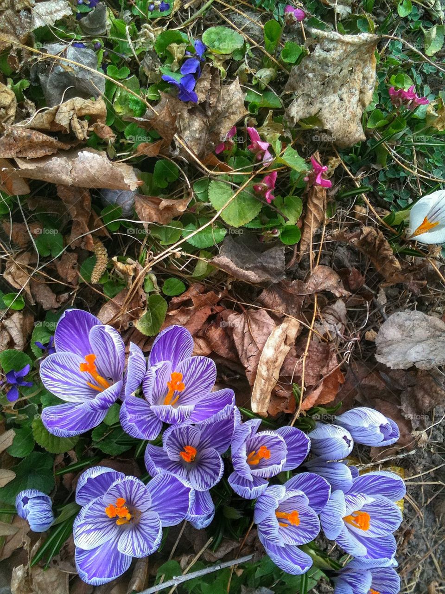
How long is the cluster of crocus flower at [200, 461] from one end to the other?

Estimated 18.0 cm.

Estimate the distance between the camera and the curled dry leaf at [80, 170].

Depth: 30.1 cm.

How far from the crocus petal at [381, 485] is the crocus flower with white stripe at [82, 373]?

It comes to 16.5 cm.

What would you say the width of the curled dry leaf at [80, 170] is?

Roughly 2.1 cm.

